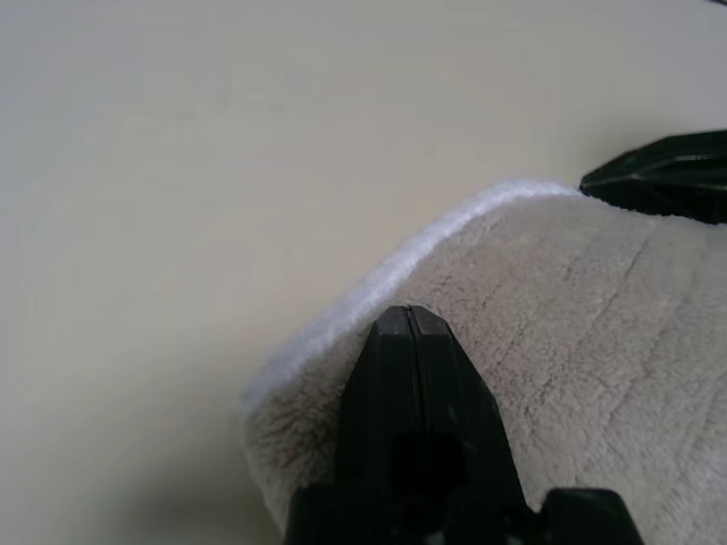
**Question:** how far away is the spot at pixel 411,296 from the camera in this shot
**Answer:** ~13.3 cm

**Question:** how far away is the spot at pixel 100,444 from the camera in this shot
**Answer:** ~11.7 cm

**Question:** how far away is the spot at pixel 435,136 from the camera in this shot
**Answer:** ~19.7 cm

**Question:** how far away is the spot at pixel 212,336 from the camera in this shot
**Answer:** ~13.6 cm

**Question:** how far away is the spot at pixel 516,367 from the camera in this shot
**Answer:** ~11.7 cm

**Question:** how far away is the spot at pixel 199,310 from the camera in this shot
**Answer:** ~14.1 cm

